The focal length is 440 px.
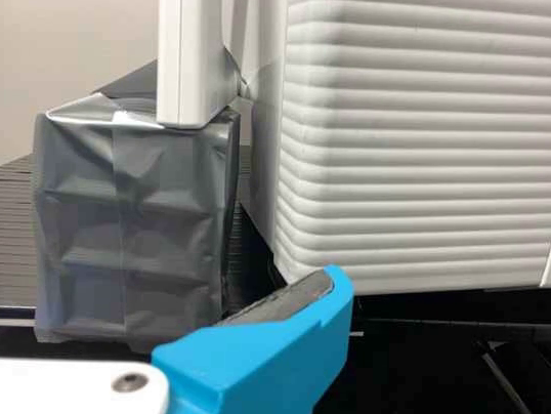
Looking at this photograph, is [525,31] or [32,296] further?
[32,296]

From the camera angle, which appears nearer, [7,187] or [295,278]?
[295,278]

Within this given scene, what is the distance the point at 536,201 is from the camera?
200mm

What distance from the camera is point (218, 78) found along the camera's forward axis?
0.216 metres

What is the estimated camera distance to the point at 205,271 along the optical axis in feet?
0.720

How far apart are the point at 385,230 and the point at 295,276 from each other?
0.045 m

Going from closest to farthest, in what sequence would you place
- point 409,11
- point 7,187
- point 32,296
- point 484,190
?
point 409,11
point 484,190
point 32,296
point 7,187

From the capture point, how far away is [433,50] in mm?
175

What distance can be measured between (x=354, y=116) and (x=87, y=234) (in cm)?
13.5

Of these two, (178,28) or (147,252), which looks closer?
(178,28)

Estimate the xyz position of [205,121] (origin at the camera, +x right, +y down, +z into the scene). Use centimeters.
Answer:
(-3.0, -3.6, 19.1)

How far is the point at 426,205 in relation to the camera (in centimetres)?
19.4

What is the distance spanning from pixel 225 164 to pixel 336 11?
7.7 centimetres

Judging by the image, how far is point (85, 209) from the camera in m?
0.209

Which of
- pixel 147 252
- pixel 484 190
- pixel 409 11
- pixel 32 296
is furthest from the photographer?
pixel 32 296

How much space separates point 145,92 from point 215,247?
100mm

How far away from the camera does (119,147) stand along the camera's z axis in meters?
0.198

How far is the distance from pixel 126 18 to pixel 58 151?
61.8 centimetres

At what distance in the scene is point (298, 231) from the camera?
0.196 m

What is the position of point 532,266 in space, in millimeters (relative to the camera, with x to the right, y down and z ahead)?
(120, 28, 211)

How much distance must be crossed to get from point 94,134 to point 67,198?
0.034m

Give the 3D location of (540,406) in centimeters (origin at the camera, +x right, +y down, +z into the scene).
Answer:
(22.8, 17.3, 38.6)

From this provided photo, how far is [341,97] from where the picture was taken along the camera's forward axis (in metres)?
0.178
